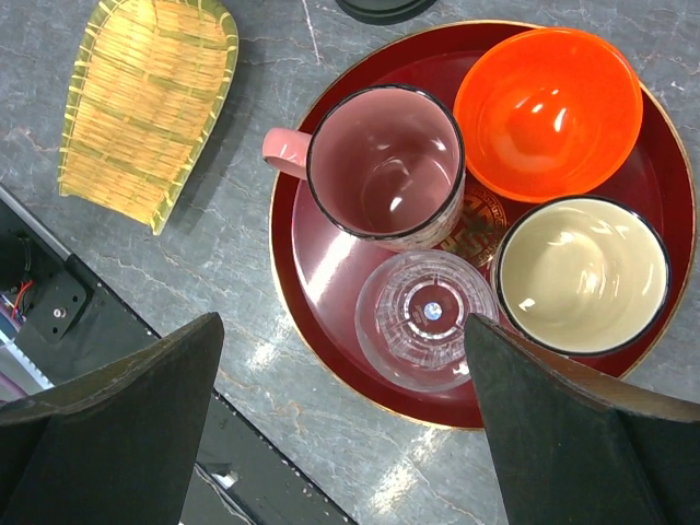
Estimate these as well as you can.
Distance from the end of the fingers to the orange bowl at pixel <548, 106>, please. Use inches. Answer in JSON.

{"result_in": 9.2}

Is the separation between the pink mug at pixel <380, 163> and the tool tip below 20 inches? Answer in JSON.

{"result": true}

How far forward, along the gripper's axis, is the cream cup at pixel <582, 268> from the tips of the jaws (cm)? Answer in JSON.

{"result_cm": 11.0}

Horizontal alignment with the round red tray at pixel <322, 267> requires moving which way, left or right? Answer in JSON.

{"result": "left"}

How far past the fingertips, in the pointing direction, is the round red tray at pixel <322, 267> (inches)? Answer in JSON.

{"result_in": 5.9}

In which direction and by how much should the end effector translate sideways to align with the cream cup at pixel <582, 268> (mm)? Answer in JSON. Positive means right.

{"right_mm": 168}

